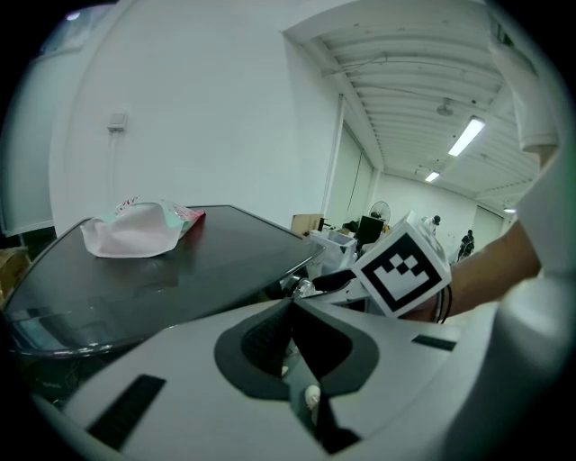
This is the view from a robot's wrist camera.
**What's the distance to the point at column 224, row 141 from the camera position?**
About 0.670m.

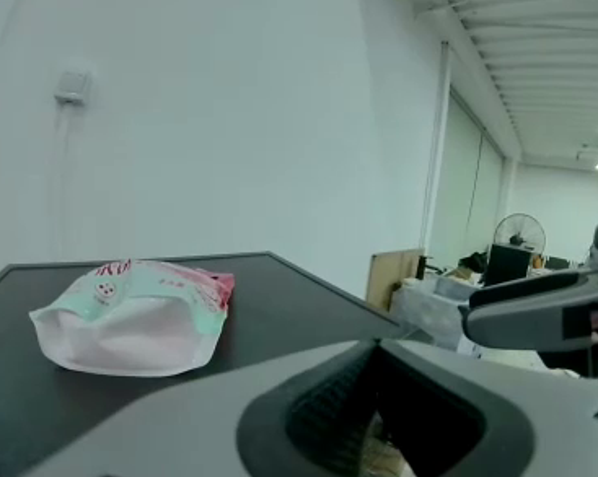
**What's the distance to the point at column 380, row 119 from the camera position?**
About 1.167m.

